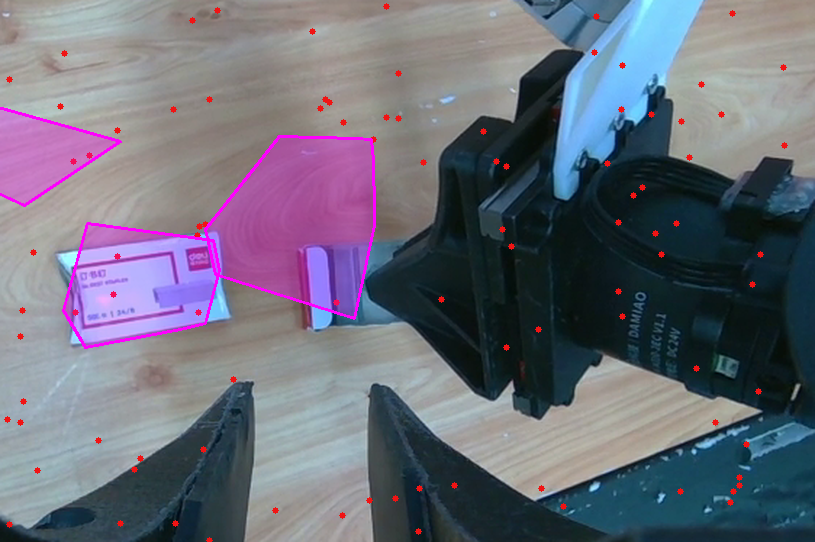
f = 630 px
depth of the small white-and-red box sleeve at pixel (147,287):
10 inches.
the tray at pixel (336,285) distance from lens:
12 inches.
